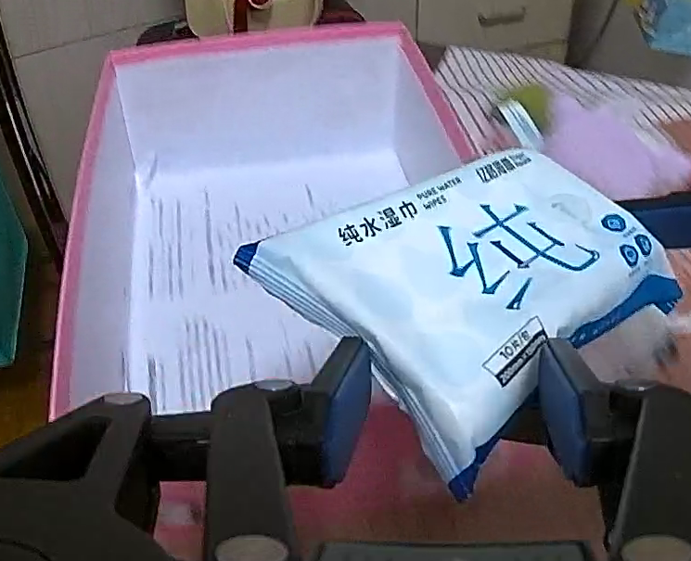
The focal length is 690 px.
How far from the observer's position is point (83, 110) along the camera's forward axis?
1.098 meters

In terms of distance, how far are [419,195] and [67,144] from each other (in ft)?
3.562

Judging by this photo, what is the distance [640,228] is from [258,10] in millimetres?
753

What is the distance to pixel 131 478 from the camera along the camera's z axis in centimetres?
8.5

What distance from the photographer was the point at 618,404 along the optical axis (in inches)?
4.34

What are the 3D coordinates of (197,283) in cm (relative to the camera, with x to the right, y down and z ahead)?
(-9.5, 0.3, 43.5)

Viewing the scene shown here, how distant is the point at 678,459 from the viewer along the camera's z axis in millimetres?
77

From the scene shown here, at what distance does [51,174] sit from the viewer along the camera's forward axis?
3.834ft

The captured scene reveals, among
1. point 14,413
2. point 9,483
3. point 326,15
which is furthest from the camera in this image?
point 14,413

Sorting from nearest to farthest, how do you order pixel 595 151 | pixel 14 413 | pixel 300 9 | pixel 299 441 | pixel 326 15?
pixel 299 441 → pixel 595 151 → pixel 300 9 → pixel 326 15 → pixel 14 413

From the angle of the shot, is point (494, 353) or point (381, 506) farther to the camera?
point (381, 506)

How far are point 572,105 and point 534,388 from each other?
0.319 m

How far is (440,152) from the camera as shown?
39.6 cm

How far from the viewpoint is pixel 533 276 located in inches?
7.11

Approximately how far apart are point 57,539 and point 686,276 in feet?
1.462

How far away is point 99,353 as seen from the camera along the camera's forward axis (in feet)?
1.069

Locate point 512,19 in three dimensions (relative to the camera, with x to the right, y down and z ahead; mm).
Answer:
(316, -504, 1240)

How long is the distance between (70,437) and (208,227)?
385mm

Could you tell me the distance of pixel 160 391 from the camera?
14.91 inches

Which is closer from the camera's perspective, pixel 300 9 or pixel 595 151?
pixel 595 151

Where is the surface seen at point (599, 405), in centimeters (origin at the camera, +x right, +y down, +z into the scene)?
(4.3, 2.2, 11.1)

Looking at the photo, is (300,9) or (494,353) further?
(300,9)
